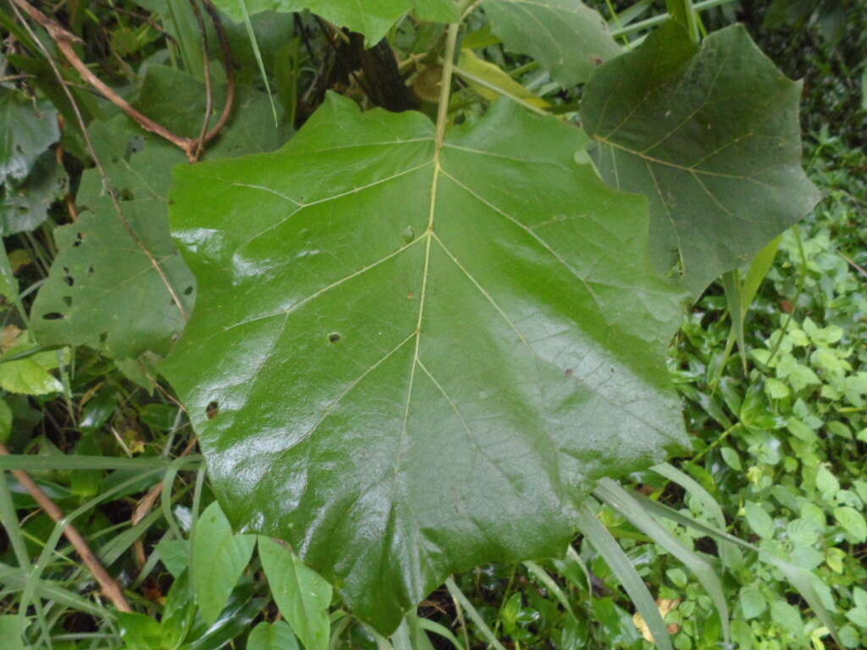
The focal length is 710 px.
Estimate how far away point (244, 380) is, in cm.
28.0
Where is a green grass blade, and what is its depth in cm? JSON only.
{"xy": [781, 564], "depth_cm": 49.5}
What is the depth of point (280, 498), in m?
0.273
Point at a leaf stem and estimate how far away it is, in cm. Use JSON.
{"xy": [446, 84], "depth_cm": 32.9}
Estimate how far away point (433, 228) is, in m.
0.309
